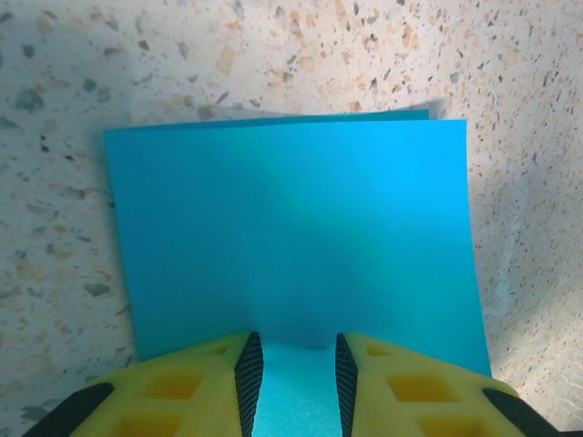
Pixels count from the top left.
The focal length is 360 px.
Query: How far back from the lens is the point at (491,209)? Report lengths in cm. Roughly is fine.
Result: 15
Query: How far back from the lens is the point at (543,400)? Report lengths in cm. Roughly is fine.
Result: 25
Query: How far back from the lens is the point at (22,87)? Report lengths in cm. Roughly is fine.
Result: 6
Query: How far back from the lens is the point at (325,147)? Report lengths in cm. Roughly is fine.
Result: 9
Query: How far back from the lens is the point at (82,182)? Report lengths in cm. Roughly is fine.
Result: 6
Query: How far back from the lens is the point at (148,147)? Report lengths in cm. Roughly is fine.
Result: 7
